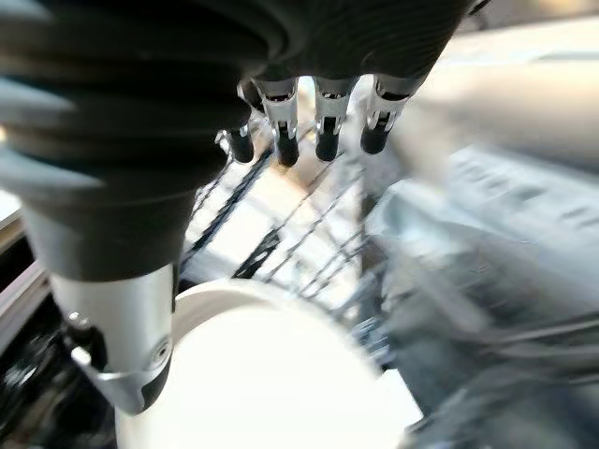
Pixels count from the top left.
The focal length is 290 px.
> What's the distance from my viewpoint to the spot at [66, 51]? Round it. Say it as you would aloud.
five centimetres
> What's the distance from my viewpoint to the spot at [331, 94]? Round it. Say it as you would aloud.
fifteen centimetres
> What's the distance from my viewpoint to the spot at [368, 136]? Round it. Say it as you would aloud.
seventeen centimetres
> What's the distance from my viewpoint to the spot at [131, 366]? Round it. Say it as you would aloud.
ten centimetres
> What's the distance from my viewpoint to the spot at [141, 273]? Round it. Say it as you would aloud.
eight centimetres
> What's the distance from my viewpoint to the spot at [226, 114]? Round it. Say it as you would aloud.
six centimetres
> What's the camera's distance to the spot at [312, 61]? Round it. Say it as you would aloud.
eight centimetres
> What's the length of the vector from the spot at [226, 114] to the spot at [331, 94]? Round it. Say it as you would aloud.
ten centimetres
